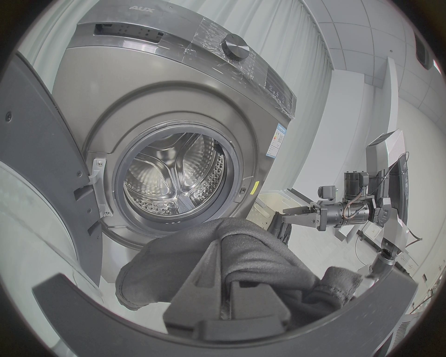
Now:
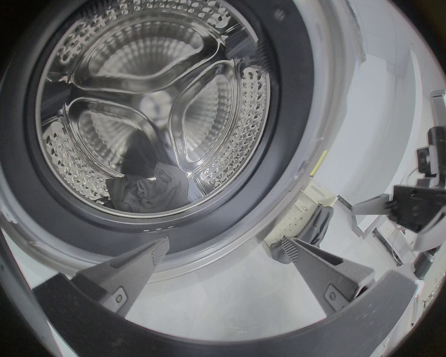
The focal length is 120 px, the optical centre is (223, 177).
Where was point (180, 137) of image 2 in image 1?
[181, 171]
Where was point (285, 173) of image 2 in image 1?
[230, 194]
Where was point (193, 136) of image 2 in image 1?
[189, 170]
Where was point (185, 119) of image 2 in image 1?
[184, 159]
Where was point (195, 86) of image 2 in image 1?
[189, 141]
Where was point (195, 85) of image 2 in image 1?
[189, 140]
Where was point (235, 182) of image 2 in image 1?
[211, 199]
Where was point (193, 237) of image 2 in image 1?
[190, 224]
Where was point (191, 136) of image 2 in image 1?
[187, 170]
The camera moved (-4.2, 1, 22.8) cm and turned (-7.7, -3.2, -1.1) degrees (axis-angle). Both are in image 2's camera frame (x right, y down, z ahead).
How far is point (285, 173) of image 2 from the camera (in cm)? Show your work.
Same point in image 1: (230, 194)
Lens distortion: too large to triangulate
Depth ≈ 15.6 cm
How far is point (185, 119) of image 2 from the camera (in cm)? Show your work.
Same point in image 1: (184, 159)
Lens distortion: too large to triangulate
Depth ≈ 31.1 cm
